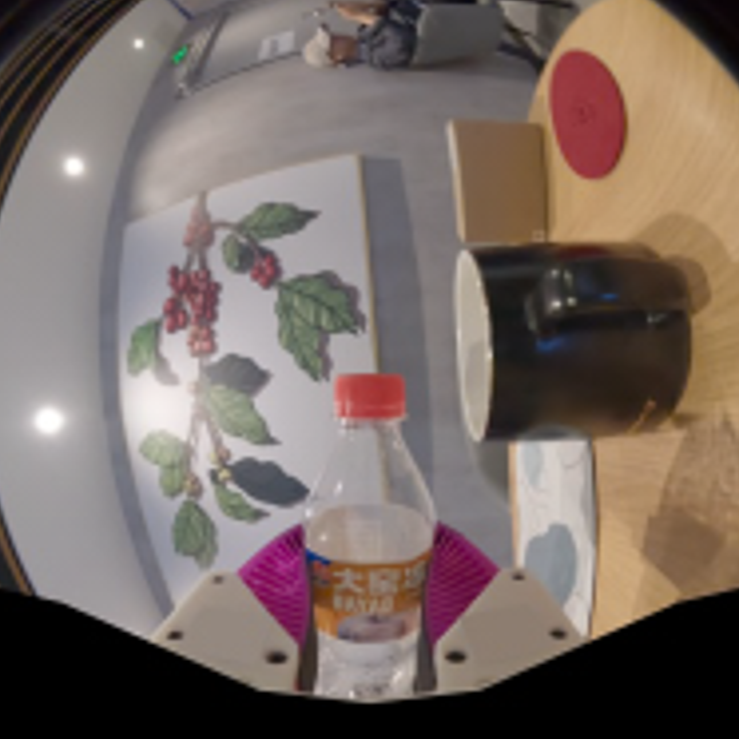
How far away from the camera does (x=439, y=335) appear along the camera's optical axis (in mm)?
1178

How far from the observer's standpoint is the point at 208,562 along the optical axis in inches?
49.33

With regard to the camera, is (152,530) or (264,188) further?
(152,530)

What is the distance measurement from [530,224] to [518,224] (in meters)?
0.01

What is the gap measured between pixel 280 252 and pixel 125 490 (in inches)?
53.22

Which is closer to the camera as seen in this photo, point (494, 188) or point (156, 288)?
point (494, 188)

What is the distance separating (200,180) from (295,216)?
608mm

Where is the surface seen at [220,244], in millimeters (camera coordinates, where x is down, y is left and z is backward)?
(-508, 593, -1240)

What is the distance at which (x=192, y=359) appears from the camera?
1.25 metres

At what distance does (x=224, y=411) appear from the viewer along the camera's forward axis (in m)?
1.23

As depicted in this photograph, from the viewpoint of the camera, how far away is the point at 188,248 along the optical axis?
126.1 centimetres

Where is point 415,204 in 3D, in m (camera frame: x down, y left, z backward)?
(-0.616, -0.169, -1.187)

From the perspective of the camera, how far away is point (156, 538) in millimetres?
1295

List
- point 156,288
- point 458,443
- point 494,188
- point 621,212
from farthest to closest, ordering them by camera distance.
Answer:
1. point 156,288
2. point 458,443
3. point 494,188
4. point 621,212

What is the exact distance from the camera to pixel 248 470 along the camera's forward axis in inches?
48.09

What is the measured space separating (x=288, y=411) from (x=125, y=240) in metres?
1.24

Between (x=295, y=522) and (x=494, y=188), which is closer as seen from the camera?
(x=494, y=188)

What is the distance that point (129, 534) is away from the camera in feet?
4.34

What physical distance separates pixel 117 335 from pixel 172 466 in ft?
2.24

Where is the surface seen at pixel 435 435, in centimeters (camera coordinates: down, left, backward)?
(22.6, -22.9, -118.2)

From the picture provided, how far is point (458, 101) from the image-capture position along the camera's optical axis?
116.7cm

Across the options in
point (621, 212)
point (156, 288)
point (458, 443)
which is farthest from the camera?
point (156, 288)

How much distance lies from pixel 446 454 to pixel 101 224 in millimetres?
2091
